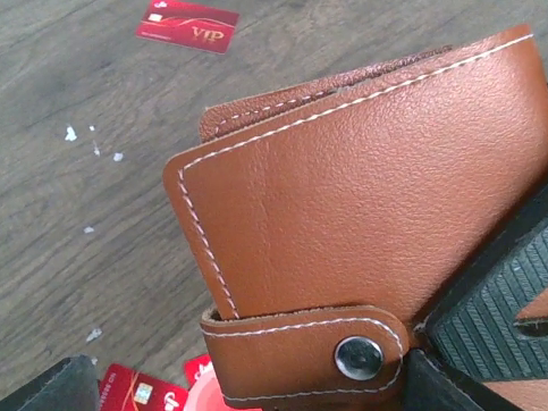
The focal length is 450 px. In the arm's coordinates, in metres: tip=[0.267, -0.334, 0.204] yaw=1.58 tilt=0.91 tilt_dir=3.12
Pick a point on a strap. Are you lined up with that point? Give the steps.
Strap: pixel (305, 352)
Spot straight below the gripper: (250, 381)
Offset right in the picture ~ 0.012 m
Offset up in the picture ~ 0.004 m
Picture right, in the arm's axes = (cos(yaw), sin(yaw)) = (cos(1.58), sin(1.58)) = (-0.009, 1.000)
Picture up, in the arm's axes = (-sin(yaw), cos(yaw)) = (-1.000, -0.009)
Move = offset right * picture right + offset up * picture up = 0.012 * (-0.009, 1.000) + 0.004 * (-1.000, -0.009) = (-0.004, 0.012) m
New position = tip + move = (0.267, -0.334) + (-0.004, 0.012) = (0.263, -0.322) m
Length of the move = sqrt((-0.004)**2 + 0.012**2) = 0.013 m
Lined up (within 0.02 m)? 0.013 < 0.02, so yes
